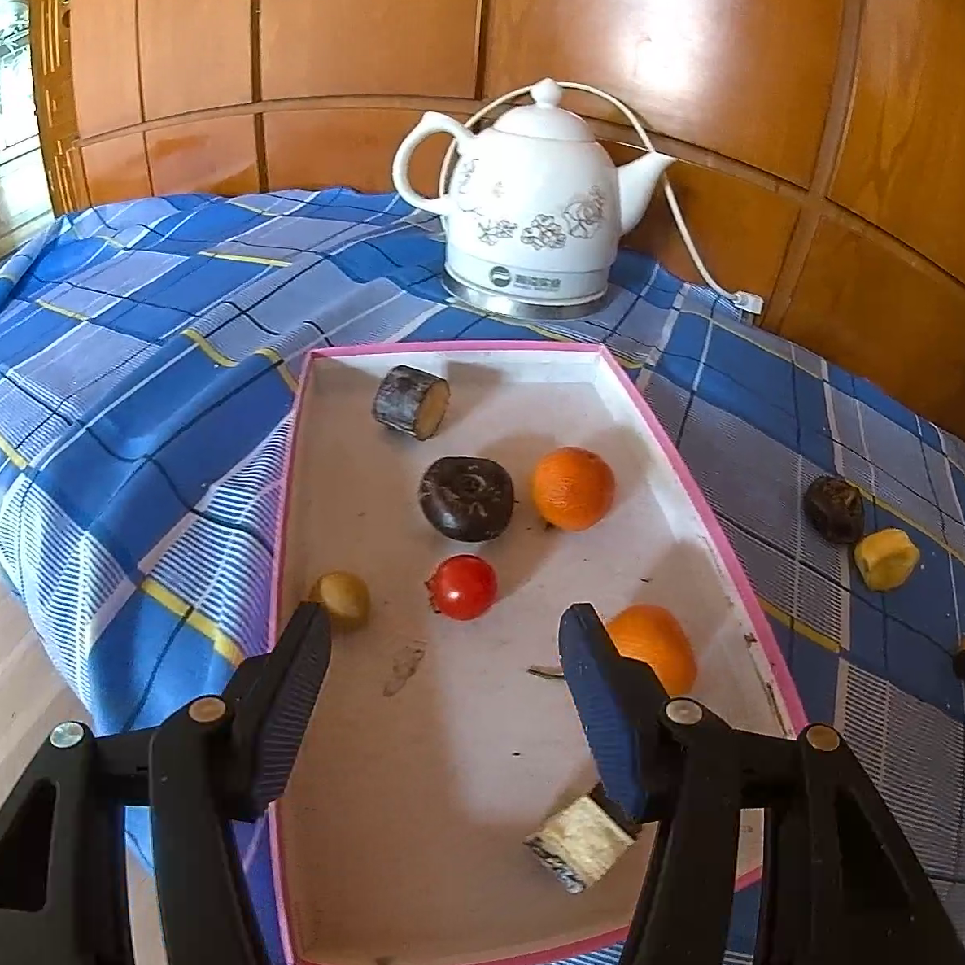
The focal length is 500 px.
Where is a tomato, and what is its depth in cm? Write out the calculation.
Location: (462, 587)
Opposite edges: (429, 596), (496, 579)
Size in pixels = sqrt((496 - 429)^2 + (596 - 579)^2) = 69 px
True size: about 2.6 cm
Depth = focal length * true size / size in pixels = 500 * 2.6 / 69 = 18.8 cm
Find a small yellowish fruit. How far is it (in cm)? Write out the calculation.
Location: (340, 590)
Opposite edges: (323, 575), (365, 623)
Size in pixels = sqrt((365 - 323)^2 + (623 - 575)^2) = 64 px
True size: about 2.4 cm
Depth = focal length * true size / size in pixels = 500 * 2.4 / 64 = 18.8 cm
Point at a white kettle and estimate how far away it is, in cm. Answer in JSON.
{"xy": [534, 208], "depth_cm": 32.5}
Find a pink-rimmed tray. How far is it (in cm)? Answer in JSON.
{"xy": [412, 800], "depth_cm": 14.7}
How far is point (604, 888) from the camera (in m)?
0.12
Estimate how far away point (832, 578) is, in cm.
22.3
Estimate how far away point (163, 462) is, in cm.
22.8
